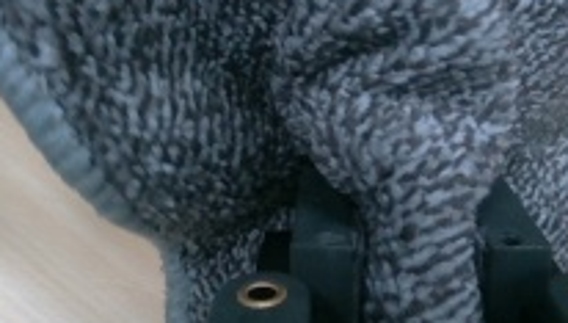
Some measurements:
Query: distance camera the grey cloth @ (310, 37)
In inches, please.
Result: approx. 3.2 inches
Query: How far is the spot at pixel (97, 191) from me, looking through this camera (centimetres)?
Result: approx. 9.1 centimetres
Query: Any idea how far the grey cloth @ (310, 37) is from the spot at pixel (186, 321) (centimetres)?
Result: approx. 5.7 centimetres
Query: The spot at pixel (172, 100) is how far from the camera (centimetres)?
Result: approx. 8.9 centimetres
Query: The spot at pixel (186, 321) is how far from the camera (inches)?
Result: approx. 4.3 inches
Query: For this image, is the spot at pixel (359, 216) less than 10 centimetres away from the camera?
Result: yep
